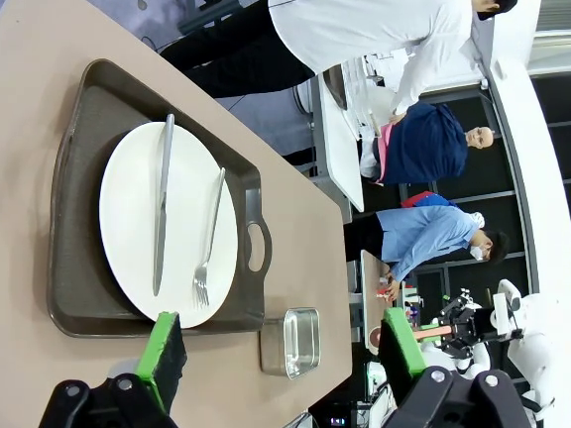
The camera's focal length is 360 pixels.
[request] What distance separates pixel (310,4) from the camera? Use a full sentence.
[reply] From the lens, pixel (310,4) is about 40.8 inches away.
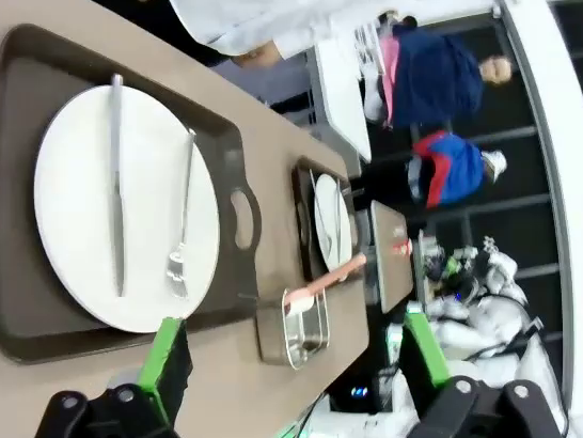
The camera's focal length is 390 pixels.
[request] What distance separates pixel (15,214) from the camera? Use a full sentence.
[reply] From the lens, pixel (15,214) is about 10.4 inches away.
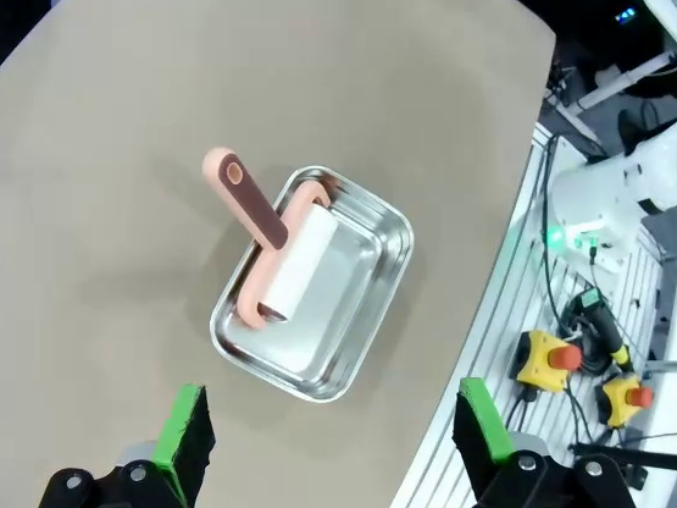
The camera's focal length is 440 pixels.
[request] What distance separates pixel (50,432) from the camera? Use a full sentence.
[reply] From the lens, pixel (50,432) is about 12.3 inches away.
